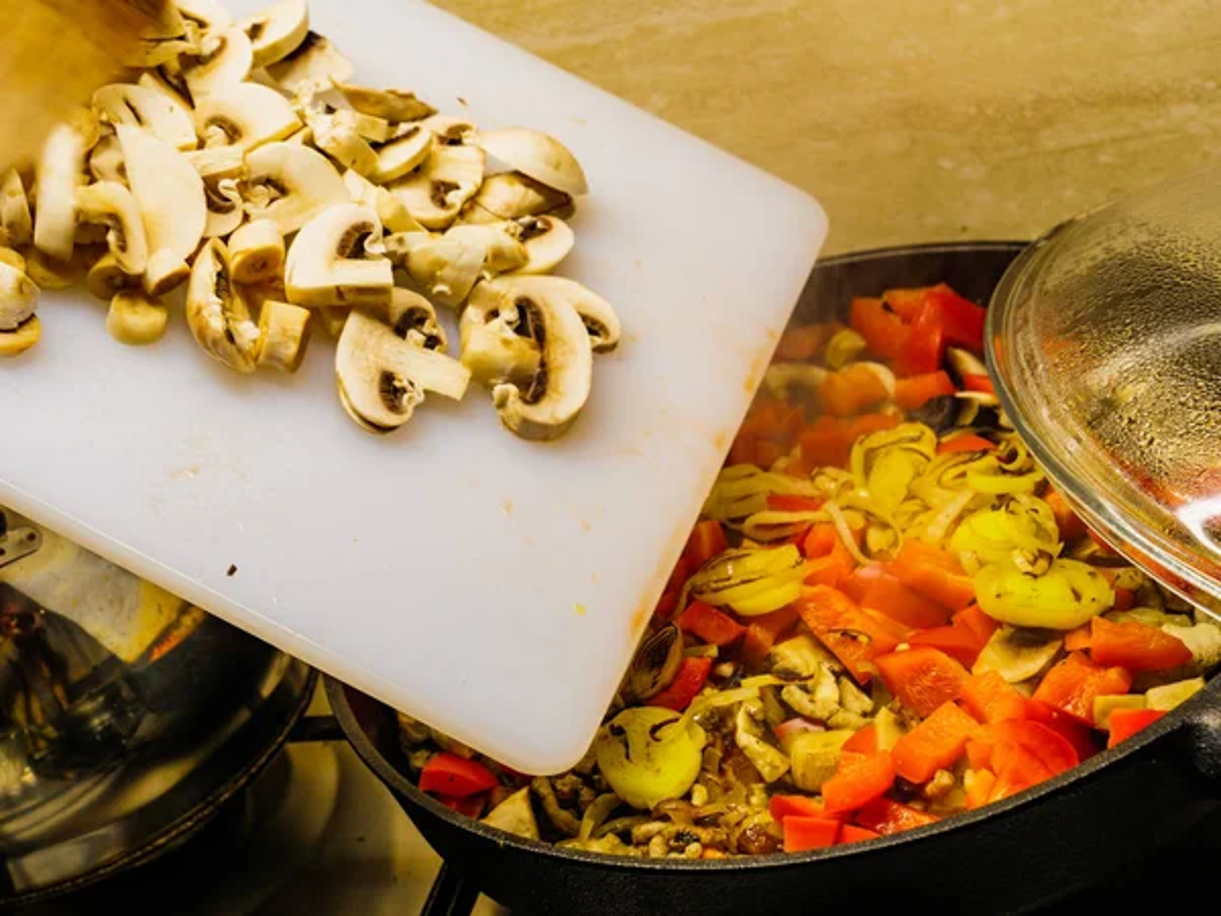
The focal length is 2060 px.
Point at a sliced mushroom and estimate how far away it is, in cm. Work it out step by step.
Location: (163, 206)
Endpoints: (145, 131), (178, 283)
Size in the image = √((178 − 145)² + (283 − 131)²) = 156 px
Real size ≈ 4.3 cm
Depth = focal length × real size / size in the image = 2060 × 4.3 / 156 = 56.8 cm
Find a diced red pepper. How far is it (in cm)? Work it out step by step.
Location: (1081, 684)
Endpoints: (1034, 693), (1130, 676)
Size in the image = √((1130 − 1034)² + (693 − 676)²) = 97 px
Real size ≈ 2.7 cm
Depth = focal length × real size / size in the image = 2060 × 2.7 / 97 = 57.3 cm
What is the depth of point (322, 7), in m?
0.65
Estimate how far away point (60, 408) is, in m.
0.54
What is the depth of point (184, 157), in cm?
56.7
